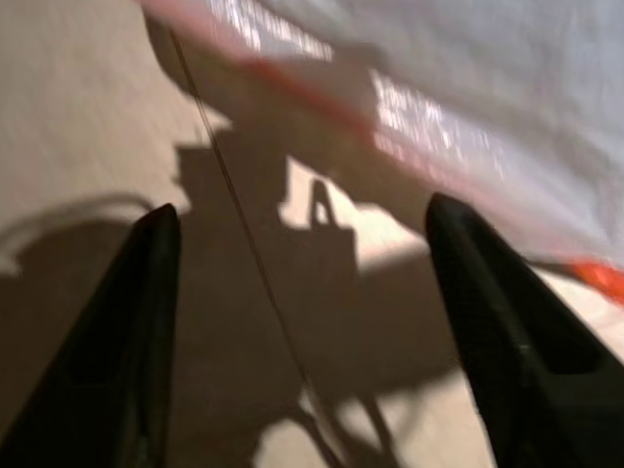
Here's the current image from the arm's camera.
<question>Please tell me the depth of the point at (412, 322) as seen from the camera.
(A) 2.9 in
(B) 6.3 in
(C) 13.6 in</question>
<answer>C</answer>
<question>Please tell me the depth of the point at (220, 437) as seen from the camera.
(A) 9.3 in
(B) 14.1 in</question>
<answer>B</answer>
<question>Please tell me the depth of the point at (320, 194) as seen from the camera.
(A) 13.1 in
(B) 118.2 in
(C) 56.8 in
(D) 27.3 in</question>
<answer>A</answer>
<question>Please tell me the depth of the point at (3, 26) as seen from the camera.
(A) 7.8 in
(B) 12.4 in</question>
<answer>B</answer>
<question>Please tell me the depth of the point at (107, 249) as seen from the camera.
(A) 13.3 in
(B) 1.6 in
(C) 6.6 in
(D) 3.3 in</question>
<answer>A</answer>
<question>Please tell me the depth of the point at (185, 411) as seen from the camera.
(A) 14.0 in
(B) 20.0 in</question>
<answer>A</answer>
